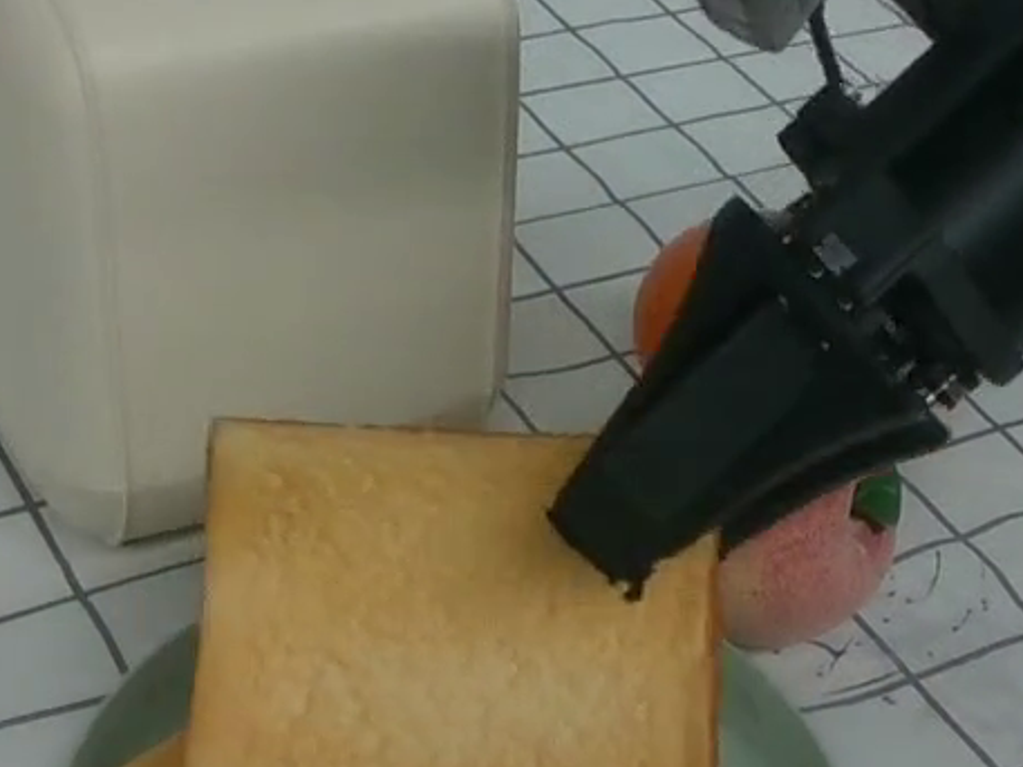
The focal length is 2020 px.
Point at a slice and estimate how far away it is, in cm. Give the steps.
Position in the image: (455, 712)
Opposite edges: (193, 689), (716, 712)
Apparent span = sqrt((716 - 193)^2 + (712 - 689)^2) = 524 px
Physical span ≈ 10.9 cm
Depth = focal length * physical span / apparent span = 2020 * 10.9 / 524 = 42.0 cm
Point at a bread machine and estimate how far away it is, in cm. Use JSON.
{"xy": [166, 19], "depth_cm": 43.9}
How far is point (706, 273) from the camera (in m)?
0.39
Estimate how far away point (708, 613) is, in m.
0.43
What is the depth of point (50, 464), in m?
0.50
